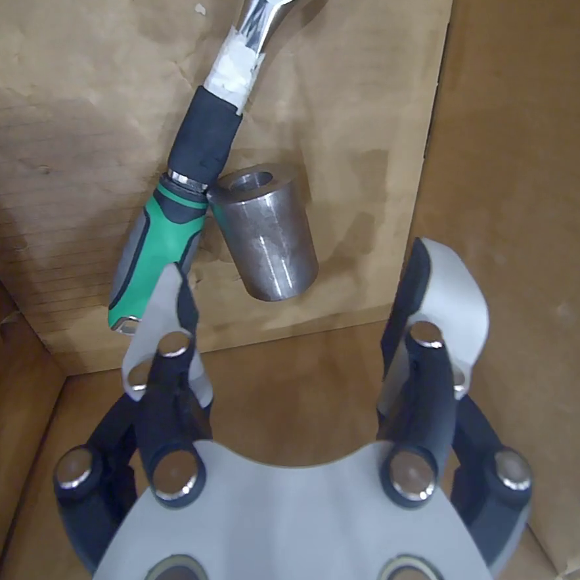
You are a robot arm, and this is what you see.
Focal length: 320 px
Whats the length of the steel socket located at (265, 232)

It's 61 mm long.

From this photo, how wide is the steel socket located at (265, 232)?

36 mm, roughly.

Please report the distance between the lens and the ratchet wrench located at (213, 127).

Approximately 119 mm.

